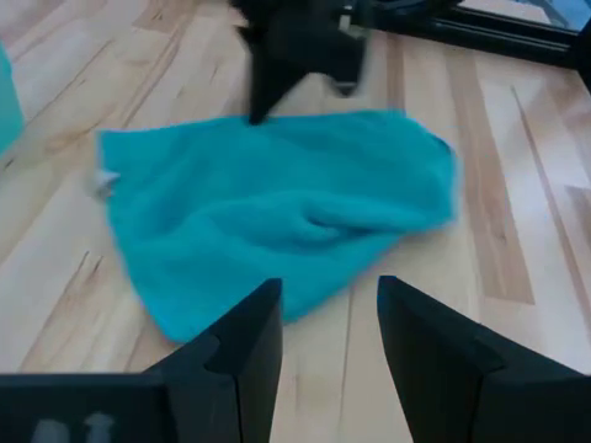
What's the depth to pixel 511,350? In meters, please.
0.065 m.

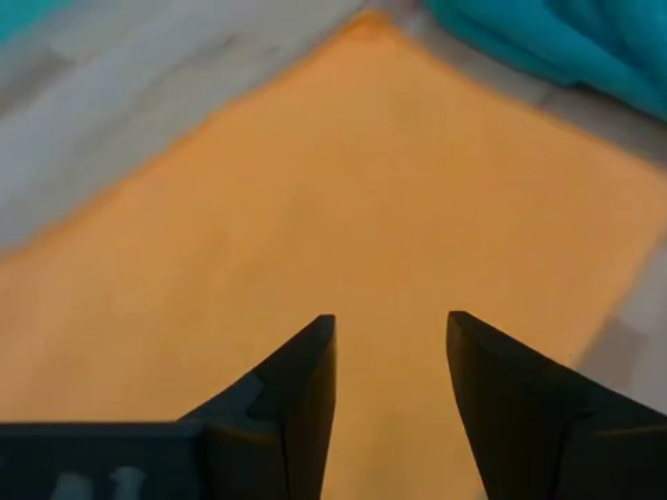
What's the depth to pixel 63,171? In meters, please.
0.220 m.

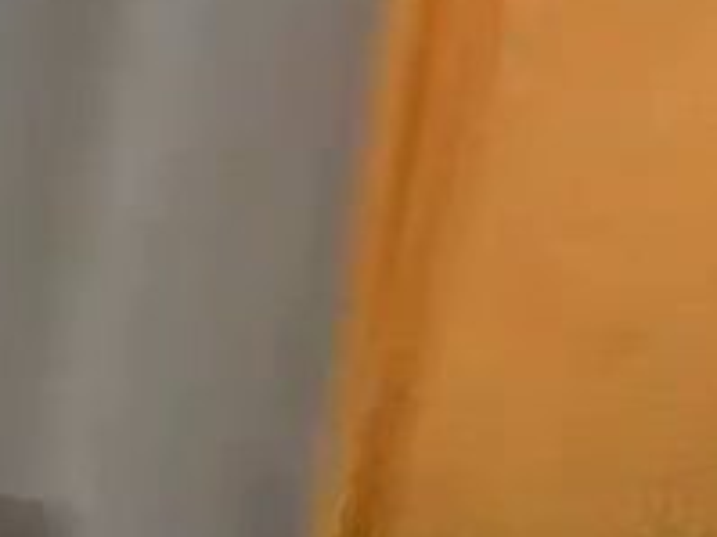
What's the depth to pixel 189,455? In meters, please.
0.139 m.

